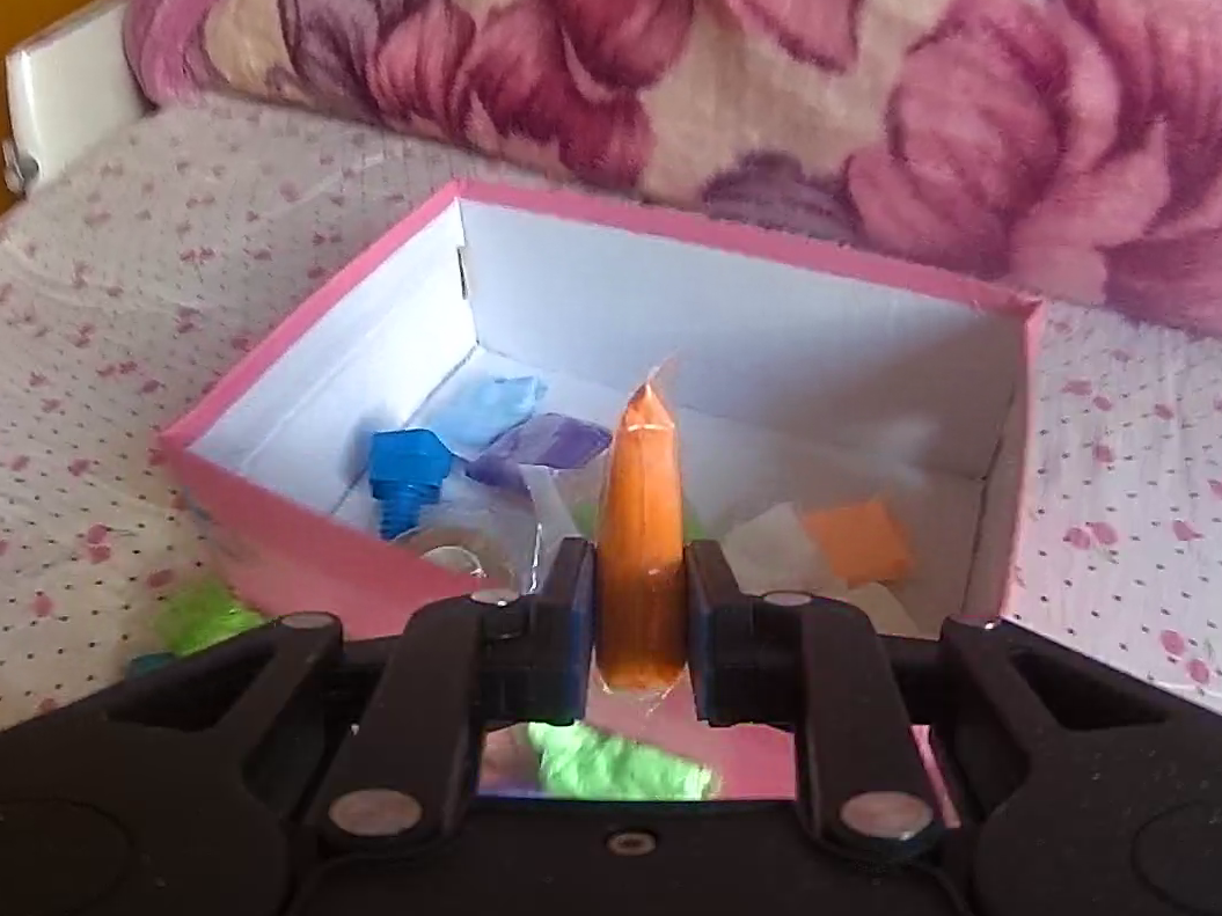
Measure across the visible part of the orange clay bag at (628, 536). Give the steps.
Physical size ≈ 1.3 cm
Edges: (598, 536), (682, 536)
Size in pixels = 682 − 598 = 84 px
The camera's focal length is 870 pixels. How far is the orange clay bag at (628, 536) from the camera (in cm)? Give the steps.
Depth = focal length × physical size ÷ size in pixels = 870 × 1.3 ÷ 84 = 13.5 cm
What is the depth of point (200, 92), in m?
0.799
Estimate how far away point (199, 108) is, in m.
0.782
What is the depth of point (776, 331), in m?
0.384
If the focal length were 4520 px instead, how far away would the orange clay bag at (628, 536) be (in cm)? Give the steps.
Depth = focal length × physical size ÷ size in pixels = 4520 × 1.3 ÷ 84 = 70.0 cm
